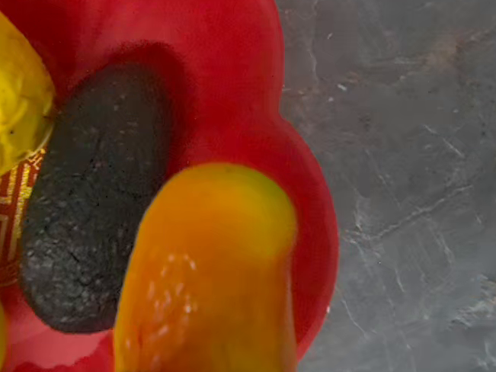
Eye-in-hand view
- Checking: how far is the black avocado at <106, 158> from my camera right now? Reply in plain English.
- From where the picture was taken, the black avocado at <106, 158> is about 17.0 cm away.
